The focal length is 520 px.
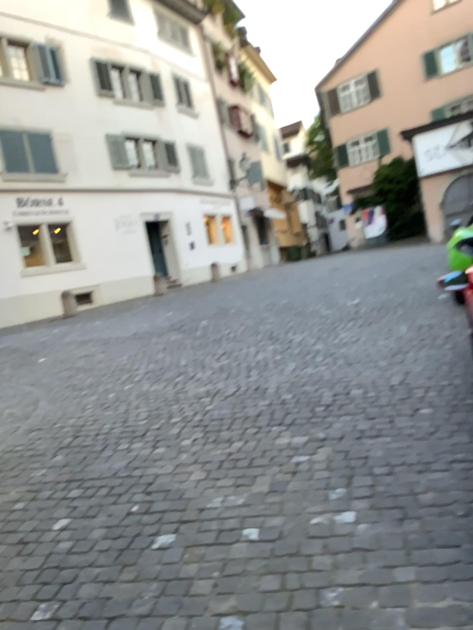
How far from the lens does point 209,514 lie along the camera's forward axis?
2.62 m

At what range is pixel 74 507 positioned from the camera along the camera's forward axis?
3004 millimetres

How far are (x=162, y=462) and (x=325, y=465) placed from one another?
1.11 m

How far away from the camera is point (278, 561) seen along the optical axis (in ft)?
7.03

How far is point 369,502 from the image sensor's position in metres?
2.44

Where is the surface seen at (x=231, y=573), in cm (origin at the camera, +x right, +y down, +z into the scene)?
(-2, 109, 213)

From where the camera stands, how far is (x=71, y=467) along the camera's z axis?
142 inches

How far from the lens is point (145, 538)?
2518 mm

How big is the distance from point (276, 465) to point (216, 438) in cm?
73

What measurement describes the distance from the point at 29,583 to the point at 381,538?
1576mm

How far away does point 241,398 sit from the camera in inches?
175

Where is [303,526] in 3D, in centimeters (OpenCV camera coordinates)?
(31, 99, 235)

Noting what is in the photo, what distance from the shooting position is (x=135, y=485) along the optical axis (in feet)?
10.3

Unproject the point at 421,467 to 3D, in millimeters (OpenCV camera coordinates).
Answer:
(963, 827, 2676)

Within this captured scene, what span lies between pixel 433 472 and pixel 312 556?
858 millimetres

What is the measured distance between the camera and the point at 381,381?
4.13 metres
